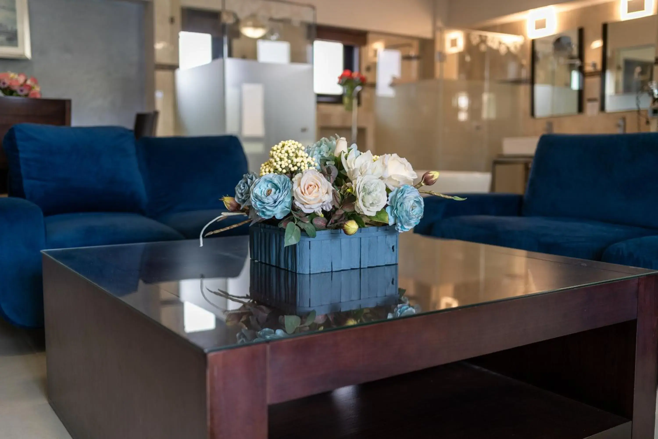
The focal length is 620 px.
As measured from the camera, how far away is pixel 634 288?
133 centimetres

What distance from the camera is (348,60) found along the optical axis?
299 inches

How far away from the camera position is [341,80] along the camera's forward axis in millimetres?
6625

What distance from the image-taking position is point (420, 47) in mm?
7383

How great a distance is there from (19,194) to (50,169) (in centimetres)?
18

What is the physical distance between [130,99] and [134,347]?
582cm

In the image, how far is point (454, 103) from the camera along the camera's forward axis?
693 cm

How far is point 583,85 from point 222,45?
357cm

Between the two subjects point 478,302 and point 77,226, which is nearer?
point 478,302

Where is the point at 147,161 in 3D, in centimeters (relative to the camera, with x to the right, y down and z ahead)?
(-93, -30, 315)

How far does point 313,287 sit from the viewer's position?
1.24 m

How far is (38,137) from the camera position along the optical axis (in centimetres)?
276

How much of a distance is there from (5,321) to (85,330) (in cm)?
157

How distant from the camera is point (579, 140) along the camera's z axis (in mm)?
2994

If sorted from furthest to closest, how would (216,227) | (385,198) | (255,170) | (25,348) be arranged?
(255,170), (216,227), (25,348), (385,198)

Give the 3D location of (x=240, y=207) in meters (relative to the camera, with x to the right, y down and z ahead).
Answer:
(-0.21, -0.03, 1.43)

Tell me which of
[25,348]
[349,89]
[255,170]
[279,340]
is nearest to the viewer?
[279,340]

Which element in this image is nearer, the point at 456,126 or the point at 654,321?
the point at 654,321

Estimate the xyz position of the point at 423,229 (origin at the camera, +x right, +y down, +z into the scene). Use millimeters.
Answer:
(452, 47, 2967)

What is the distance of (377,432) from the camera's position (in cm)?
128

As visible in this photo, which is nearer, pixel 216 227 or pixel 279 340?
pixel 279 340

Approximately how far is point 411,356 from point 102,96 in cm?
601

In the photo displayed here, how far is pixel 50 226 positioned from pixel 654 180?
8.08ft
